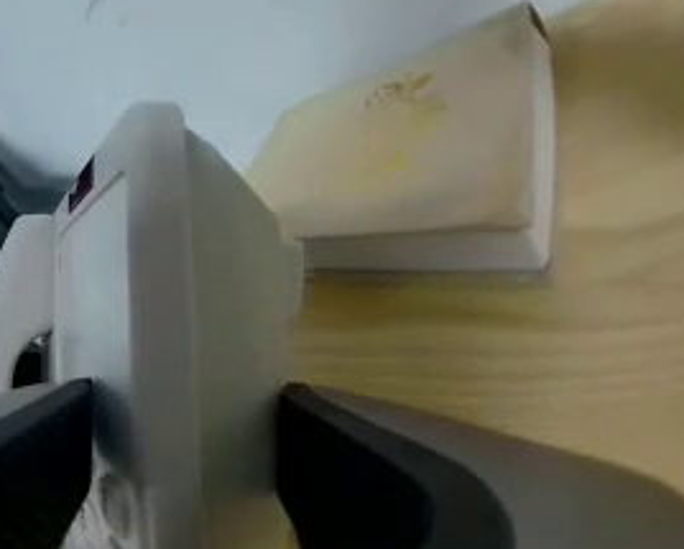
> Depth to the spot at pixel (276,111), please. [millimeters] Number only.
350
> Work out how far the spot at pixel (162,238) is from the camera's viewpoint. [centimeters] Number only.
7.6
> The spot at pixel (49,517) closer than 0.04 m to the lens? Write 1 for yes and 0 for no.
0
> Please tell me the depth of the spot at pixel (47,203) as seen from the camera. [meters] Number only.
0.655
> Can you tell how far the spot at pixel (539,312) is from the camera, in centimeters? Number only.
17.1
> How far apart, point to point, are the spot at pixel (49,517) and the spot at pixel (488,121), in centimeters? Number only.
21.1
